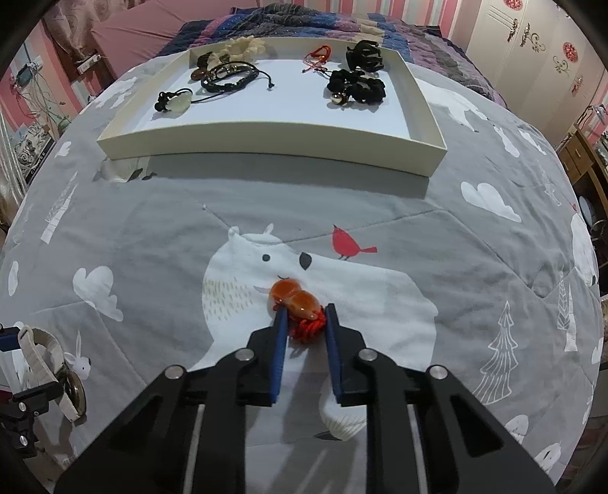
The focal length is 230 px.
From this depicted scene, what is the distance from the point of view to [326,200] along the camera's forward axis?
6.21 inches

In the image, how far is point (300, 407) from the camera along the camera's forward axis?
0.353 ft

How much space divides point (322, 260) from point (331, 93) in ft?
0.578

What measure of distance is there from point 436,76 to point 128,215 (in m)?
0.467

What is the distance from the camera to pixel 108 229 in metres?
0.148

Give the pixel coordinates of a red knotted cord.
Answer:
(309, 329)

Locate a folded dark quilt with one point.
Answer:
(304, 19)

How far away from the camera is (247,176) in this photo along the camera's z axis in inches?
6.52

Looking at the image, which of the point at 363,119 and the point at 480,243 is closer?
the point at 480,243

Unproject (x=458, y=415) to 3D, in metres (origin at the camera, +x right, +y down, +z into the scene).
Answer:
(0.050, 0.053, 0.049)

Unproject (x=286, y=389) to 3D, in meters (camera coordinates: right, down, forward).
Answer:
(-0.010, 0.076, 0.112)

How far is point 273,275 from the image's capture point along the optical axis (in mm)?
137

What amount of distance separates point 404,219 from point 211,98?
0.800 feet

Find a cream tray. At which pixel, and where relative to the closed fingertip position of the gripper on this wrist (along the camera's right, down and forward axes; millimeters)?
(266, 139), offset (-29, -119, 29)

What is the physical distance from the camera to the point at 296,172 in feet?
0.548

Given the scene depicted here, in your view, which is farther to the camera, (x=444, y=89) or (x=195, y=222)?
(x=444, y=89)

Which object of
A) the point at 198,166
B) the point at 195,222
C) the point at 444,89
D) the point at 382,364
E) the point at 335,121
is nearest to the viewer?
the point at 382,364

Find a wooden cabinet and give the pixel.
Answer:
(582, 152)

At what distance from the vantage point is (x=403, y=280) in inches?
5.36

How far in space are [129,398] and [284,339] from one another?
0.124 metres

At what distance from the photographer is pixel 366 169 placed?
17.0 centimetres
